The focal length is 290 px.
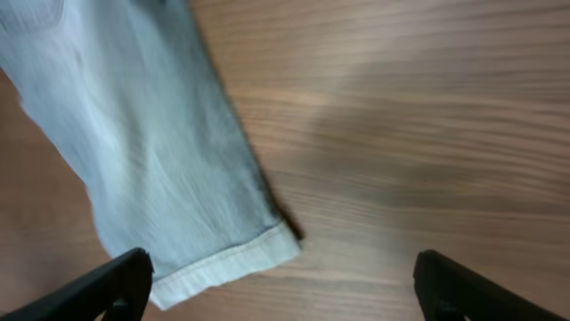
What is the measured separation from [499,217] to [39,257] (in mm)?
545

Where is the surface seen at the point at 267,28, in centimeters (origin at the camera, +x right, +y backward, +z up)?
(-1.2, -23.2, 10.6)

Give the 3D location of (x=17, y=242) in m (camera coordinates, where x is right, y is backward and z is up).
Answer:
(-0.375, -0.405, -0.117)

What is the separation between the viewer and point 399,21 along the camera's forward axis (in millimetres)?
205

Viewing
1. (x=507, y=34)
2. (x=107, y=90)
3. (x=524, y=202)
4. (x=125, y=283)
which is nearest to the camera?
(x=125, y=283)

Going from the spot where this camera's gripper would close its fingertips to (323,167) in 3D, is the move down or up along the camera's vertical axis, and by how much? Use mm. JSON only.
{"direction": "up", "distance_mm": 28}

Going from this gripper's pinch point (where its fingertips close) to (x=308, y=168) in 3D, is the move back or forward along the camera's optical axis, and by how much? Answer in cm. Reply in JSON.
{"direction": "forward", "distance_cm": 15.8}

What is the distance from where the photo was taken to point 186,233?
1.018 feet

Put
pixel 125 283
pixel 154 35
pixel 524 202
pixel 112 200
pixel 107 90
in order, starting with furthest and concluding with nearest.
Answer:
pixel 112 200 > pixel 107 90 > pixel 154 35 > pixel 524 202 > pixel 125 283

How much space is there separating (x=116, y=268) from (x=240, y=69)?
0.201 metres

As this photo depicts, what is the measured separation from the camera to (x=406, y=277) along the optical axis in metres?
0.253

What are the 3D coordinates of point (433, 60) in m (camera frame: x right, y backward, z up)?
(0.108, -0.205, 0.071)

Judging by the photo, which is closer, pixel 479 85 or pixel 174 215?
pixel 479 85

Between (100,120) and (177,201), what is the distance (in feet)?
0.391

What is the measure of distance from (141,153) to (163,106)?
0.196 feet

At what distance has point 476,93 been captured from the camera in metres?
0.203

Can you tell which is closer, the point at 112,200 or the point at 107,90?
the point at 107,90

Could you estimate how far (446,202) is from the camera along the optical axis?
0.228 m

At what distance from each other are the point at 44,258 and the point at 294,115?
412 millimetres

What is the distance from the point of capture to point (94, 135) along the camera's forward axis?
313mm

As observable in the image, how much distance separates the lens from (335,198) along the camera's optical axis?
0.829 feet

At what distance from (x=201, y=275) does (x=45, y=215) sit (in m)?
0.233

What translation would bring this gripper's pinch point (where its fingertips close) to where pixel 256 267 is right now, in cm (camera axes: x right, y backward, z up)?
(-2.6, -20.1, -7.6)

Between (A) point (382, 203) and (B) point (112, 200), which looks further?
(B) point (112, 200)

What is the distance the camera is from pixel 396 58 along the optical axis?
0.211 metres

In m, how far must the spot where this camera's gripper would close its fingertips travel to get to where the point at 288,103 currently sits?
0.169

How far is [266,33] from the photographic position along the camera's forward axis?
0.766 ft
